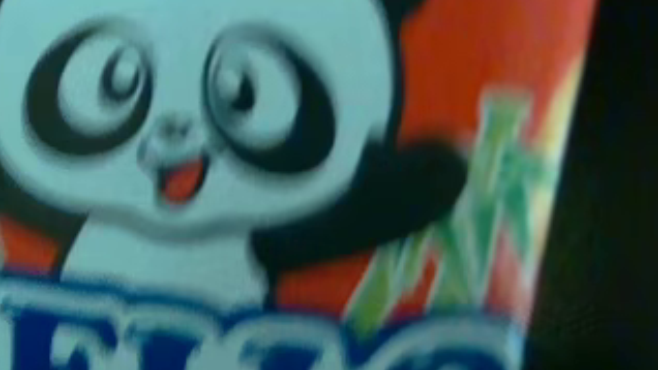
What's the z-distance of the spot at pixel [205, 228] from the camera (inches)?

Roughly 1.8 inches.

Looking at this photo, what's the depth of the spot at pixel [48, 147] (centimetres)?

The spot at pixel [48, 147] sits about 4.5 centimetres away.

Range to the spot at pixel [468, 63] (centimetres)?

4.8 centimetres from the camera.

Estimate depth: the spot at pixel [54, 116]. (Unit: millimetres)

Approximately 45 millimetres.

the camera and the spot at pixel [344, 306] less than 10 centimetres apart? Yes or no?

Yes

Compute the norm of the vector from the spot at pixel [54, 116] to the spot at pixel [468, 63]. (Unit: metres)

My estimate is 0.029 metres.

